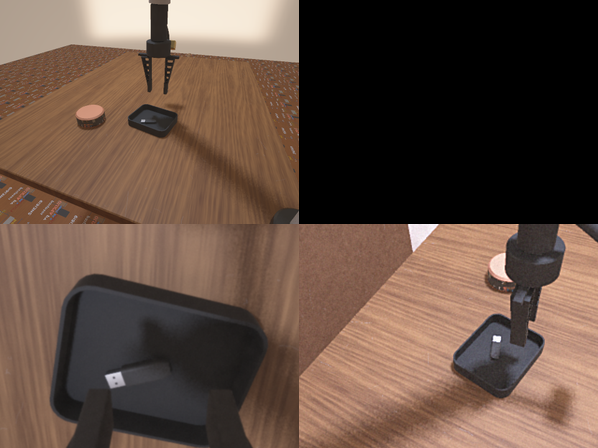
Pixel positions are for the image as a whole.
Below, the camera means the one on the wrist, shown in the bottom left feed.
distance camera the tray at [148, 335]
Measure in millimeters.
213

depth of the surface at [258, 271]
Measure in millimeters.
191

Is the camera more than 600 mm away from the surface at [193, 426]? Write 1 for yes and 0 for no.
0

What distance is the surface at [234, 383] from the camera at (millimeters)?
227

